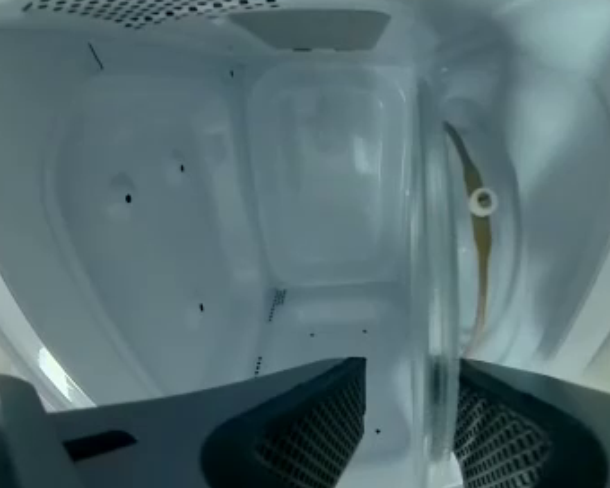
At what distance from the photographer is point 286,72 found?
24.6 centimetres

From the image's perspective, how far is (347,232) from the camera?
0.349m

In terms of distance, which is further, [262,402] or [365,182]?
[365,182]

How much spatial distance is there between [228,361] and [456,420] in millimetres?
242

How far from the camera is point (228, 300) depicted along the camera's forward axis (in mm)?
308

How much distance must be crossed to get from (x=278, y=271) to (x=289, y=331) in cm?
8.2

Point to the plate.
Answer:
(433, 293)

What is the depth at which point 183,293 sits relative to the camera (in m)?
0.234

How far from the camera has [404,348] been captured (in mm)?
283

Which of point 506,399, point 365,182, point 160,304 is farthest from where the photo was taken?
point 365,182

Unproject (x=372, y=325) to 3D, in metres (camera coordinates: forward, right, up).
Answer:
(0.335, 0.081, -0.106)

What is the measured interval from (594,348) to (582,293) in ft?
0.107

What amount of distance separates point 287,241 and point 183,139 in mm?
182

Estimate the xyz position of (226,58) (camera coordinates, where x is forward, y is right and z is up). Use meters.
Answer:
(0.203, -0.072, 0.146)

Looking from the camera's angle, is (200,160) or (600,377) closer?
(600,377)

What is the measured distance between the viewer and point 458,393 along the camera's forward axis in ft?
0.255

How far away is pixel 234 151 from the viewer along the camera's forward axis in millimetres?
287

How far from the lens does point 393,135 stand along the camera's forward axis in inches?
10.82
